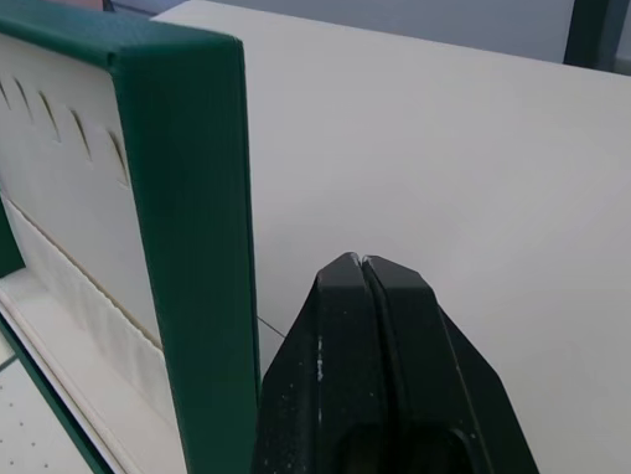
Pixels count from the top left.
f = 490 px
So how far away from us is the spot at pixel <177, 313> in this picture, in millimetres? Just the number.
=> 102
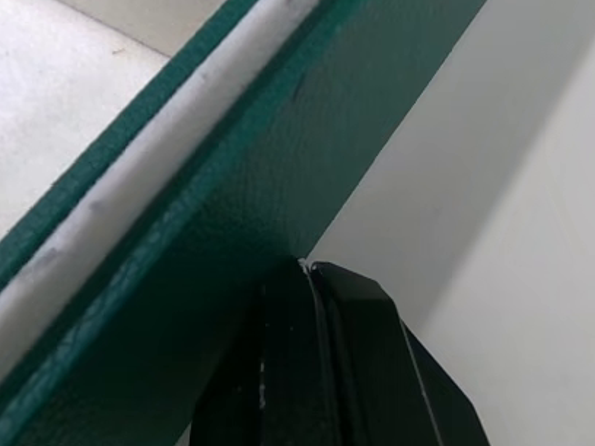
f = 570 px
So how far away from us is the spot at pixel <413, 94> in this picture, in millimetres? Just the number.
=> 119
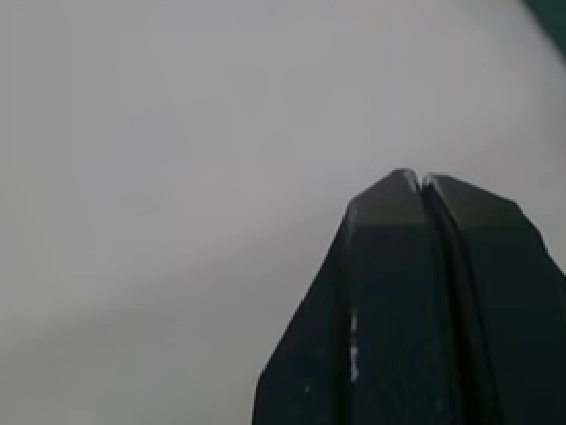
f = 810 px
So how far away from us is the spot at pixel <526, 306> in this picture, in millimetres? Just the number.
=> 68
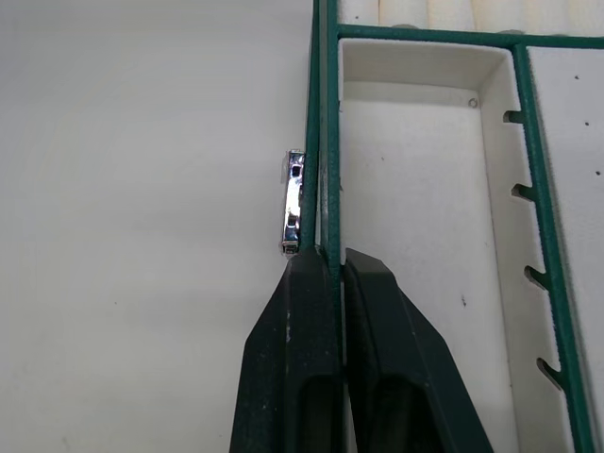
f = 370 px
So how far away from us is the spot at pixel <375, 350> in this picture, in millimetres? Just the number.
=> 61
